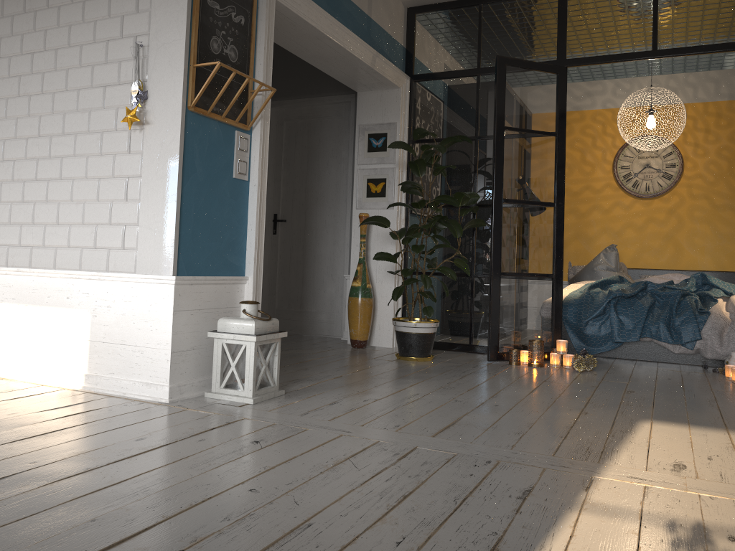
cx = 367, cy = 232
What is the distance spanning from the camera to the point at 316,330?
609 centimetres

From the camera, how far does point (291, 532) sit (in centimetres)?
159

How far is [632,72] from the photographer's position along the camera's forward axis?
7134 millimetres

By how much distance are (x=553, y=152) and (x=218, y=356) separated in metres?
3.11

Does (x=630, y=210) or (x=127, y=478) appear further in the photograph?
(x=630, y=210)

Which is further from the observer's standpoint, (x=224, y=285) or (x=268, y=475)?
(x=224, y=285)

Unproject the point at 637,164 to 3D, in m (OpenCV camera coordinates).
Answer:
(3.06, -0.77, 7.21)

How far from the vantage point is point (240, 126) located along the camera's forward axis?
11.3 ft

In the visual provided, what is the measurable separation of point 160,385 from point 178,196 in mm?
899

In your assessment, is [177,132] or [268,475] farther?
[177,132]

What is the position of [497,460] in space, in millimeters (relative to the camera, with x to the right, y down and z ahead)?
(463, 816, 2271)

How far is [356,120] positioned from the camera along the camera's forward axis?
565 centimetres

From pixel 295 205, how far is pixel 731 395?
403 centimetres

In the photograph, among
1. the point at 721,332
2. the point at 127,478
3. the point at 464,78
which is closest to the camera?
the point at 127,478

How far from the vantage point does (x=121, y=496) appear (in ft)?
5.90

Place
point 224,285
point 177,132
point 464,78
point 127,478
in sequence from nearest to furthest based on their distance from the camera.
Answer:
point 127,478 < point 177,132 < point 224,285 < point 464,78

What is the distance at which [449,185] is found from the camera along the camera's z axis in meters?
5.40

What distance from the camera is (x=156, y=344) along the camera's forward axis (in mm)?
3047

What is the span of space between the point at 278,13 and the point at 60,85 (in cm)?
134

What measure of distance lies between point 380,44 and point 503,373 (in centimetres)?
275

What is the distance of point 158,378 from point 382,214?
9.27ft

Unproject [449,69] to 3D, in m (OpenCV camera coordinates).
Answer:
(0.71, -1.40, 5.47)

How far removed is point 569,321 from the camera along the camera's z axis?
5293 mm
